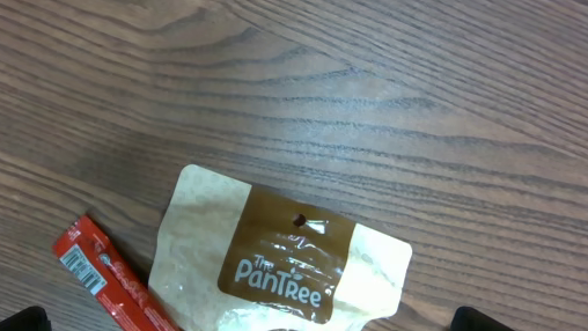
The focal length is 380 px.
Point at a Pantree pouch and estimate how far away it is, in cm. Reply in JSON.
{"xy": [273, 277], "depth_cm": 21.9}
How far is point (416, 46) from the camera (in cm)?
22.2
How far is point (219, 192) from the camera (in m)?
0.231
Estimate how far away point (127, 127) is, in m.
0.227
